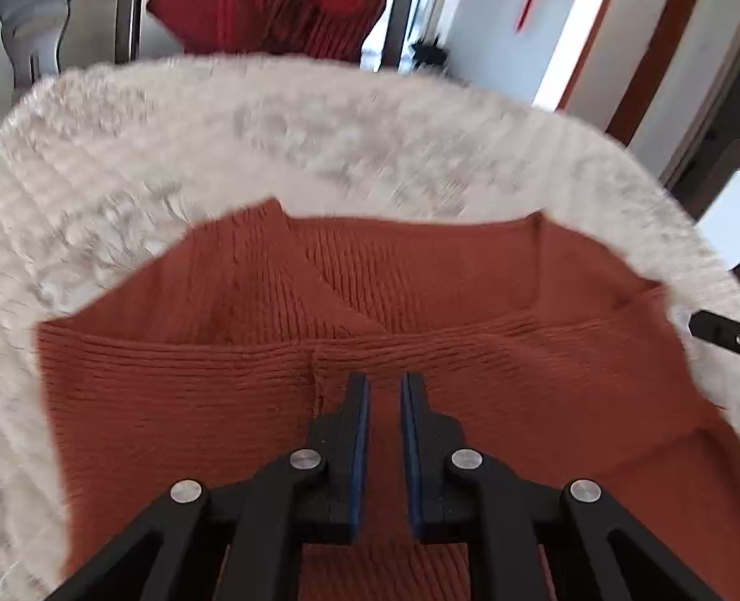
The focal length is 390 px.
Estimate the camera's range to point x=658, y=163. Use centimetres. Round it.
217 centimetres from the camera.

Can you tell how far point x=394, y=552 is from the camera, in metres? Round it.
Roughly 0.11 metres.

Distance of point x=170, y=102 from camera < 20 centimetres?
No

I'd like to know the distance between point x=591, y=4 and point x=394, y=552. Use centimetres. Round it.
The distance is about 252 centimetres.

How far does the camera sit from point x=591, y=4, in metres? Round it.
1.45 metres.

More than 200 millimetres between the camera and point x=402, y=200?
Yes

